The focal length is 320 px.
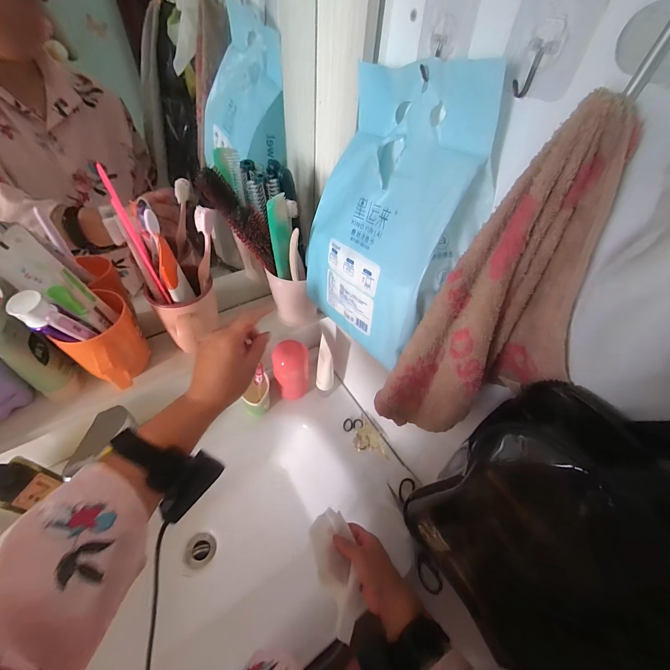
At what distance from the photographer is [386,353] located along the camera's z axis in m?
0.354

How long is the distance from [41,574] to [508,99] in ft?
1.549

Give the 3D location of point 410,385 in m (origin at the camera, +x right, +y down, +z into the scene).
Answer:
(0.084, 0.056, 0.361)

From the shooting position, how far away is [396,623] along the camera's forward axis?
391 mm

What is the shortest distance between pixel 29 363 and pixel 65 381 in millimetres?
51

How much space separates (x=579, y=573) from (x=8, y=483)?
703mm

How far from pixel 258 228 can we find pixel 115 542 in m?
0.335

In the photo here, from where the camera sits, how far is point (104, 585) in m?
0.236

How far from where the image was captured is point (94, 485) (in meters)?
0.258

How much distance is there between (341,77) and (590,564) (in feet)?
1.780

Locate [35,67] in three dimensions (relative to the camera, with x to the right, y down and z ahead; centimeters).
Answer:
(-58.6, -52.2, 63.0)

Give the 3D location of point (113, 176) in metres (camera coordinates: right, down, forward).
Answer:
(-0.517, -0.370, 0.752)

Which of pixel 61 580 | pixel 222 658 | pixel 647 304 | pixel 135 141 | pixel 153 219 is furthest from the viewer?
pixel 135 141

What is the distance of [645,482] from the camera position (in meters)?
0.252

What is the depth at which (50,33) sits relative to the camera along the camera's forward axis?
1.162 meters

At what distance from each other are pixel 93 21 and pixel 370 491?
73.27 inches

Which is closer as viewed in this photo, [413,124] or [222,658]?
[413,124]

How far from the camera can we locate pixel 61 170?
707mm

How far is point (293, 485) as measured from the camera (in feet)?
2.297

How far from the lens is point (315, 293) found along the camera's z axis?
0.446 meters

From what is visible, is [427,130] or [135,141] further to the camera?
[135,141]

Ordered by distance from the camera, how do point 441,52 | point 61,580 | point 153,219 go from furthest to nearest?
point 153,219
point 441,52
point 61,580

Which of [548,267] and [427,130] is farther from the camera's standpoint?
[427,130]
